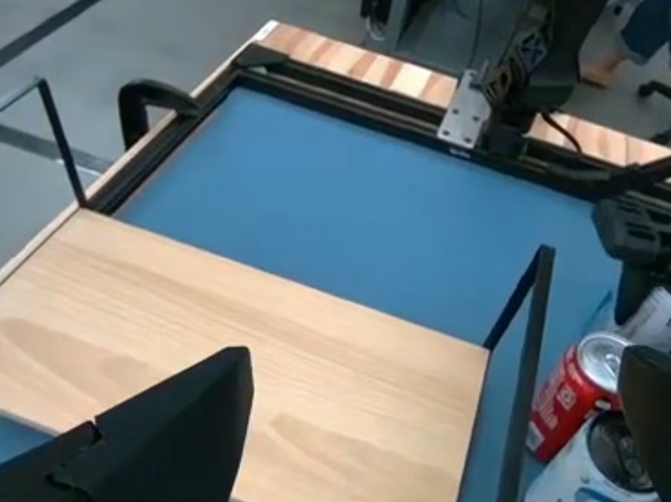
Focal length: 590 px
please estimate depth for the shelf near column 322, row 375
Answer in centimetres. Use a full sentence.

Seen from the camera, the shelf near column 322, row 375 lies at a depth of 48.7 centimetres.

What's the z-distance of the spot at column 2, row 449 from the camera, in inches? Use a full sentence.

The z-distance from the camera to the spot at column 2, row 449 is 18.3 inches.

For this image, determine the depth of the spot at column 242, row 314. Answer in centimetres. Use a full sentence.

From where the picture was taken, the spot at column 242, row 314 is about 52.0 centimetres away.

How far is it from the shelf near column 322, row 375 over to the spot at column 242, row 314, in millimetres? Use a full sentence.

The actual distance between the shelf near column 322, row 375 and the spot at column 242, row 314 is close to 90 millimetres.

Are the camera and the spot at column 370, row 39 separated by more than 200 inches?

no

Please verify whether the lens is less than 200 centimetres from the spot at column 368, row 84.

yes

